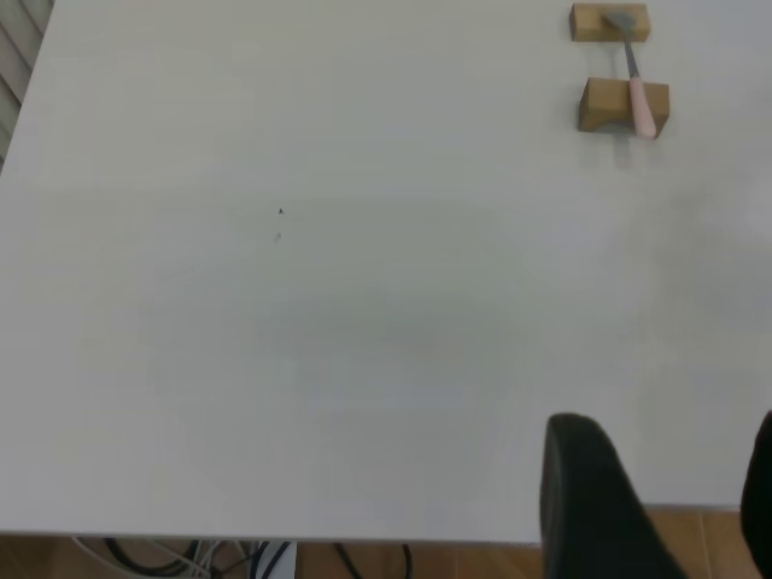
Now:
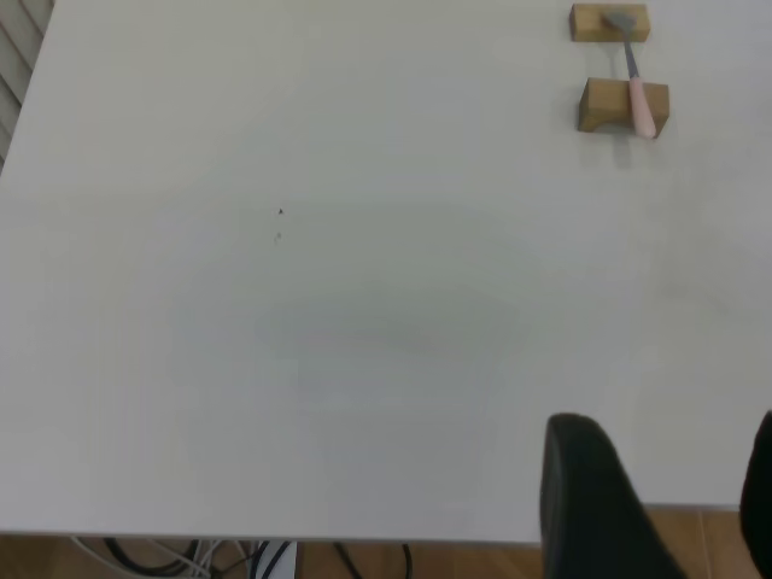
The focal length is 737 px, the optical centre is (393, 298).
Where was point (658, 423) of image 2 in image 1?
[658, 424]
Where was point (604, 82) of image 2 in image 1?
[605, 82]
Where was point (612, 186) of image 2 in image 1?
[612, 186]
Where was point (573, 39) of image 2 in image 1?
[573, 39]
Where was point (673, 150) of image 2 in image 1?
[674, 150]
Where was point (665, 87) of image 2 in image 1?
[665, 87]
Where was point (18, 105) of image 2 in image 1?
[18, 104]
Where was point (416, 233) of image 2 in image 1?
[416, 233]
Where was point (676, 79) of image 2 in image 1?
[676, 78]
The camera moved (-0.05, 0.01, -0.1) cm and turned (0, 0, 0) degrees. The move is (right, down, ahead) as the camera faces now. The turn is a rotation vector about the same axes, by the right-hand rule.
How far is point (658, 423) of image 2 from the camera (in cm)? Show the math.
Same point in image 1: (658, 424)
Lens distortion: small
With the camera's turn undone = (658, 424) rotated by (0, 0, 0) degrees = (658, 424)
Shift in y = 424 - 423 = 1 px, too small to triangulate
Estimated depth ≈ 47.0 cm
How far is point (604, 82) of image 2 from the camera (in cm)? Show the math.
Same point in image 1: (605, 82)
Lens distortion: small
With the camera's turn undone = (605, 82) rotated by (0, 0, 0) degrees = (605, 82)
Shift in x = 605 - 604 = 1 px, too small to triangulate
Estimated depth ≈ 54.9 cm
